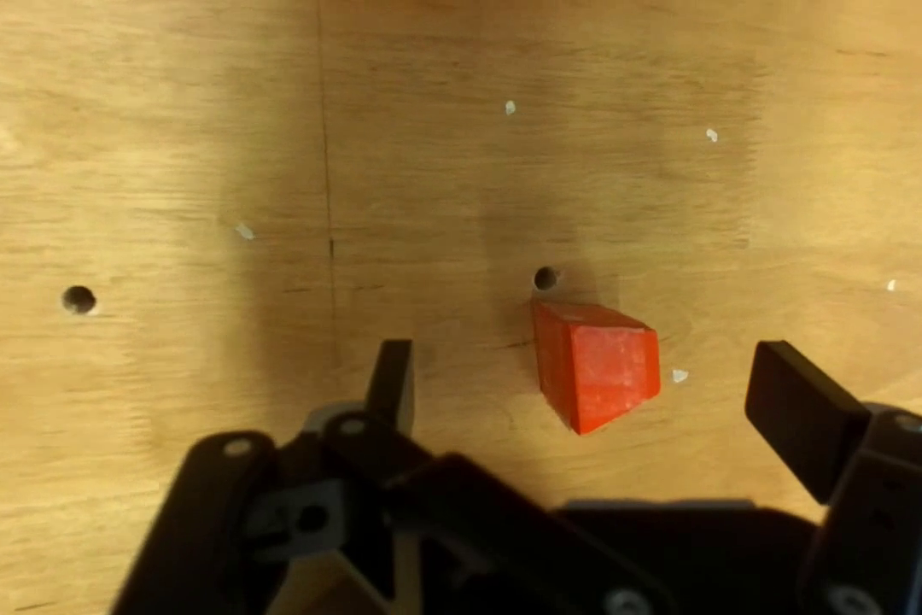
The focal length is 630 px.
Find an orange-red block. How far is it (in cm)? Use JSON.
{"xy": [596, 344], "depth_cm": 20.8}
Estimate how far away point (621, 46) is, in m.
0.23
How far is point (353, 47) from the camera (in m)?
0.20
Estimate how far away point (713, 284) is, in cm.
26.1
